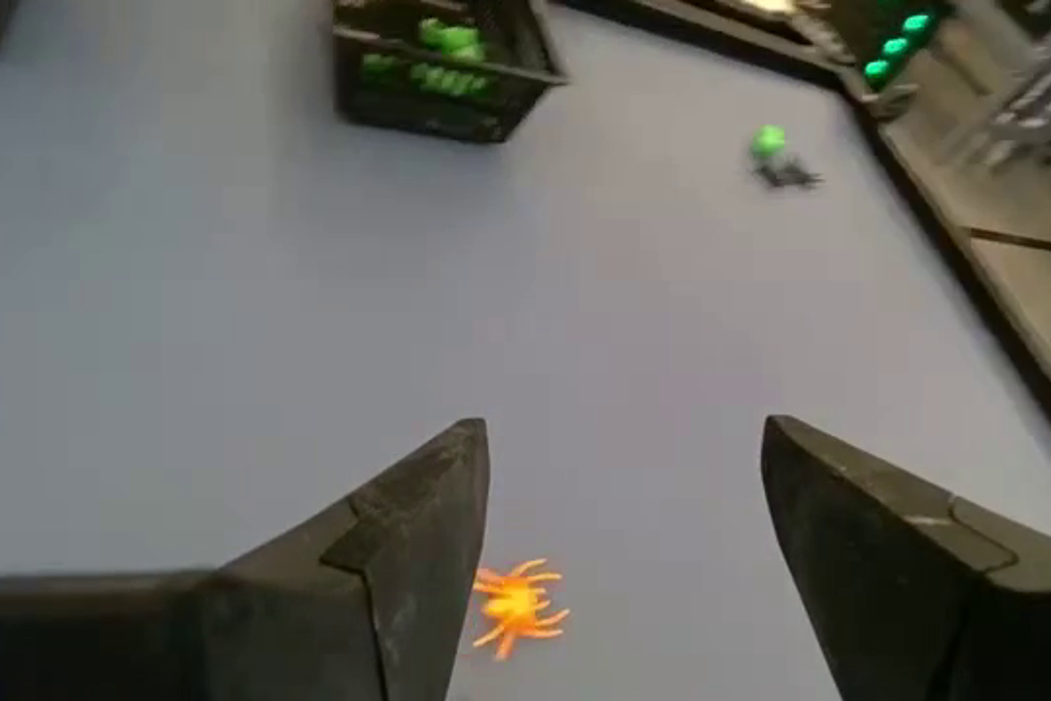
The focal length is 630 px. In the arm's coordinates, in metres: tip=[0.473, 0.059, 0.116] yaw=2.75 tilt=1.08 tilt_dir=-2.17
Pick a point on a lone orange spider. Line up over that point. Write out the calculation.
Lone orange spider: pixel (514, 598)
Spot straight below the gripper: (458, 630)
Gap right in the image ~ 0.017 m
Gap up in the image ~ 0.011 m
Image right, in the arm's axes = (cos(yaw), sin(yaw)) = (cos(2.75), sin(2.75)) = (-0.924, 0.382)
Image up, in the arm's axes = (-sin(yaw), cos(yaw)) = (-0.382, -0.924)
Move = gap right * image right + gap up * image up = 0.017 * (-0.924, 0.382) + 0.011 * (-0.382, -0.924) = (-0.020, -0.004) m
Target = tip + move = (0.473, 0.059) + (-0.020, -0.004) = (0.453, 0.055) m
Length of the move = sqrt((-0.020)**2 + (-0.004)**2) = 0.02040 m
Already lined up (within 0.02 m)? 0.02040 >= 0.02, so no
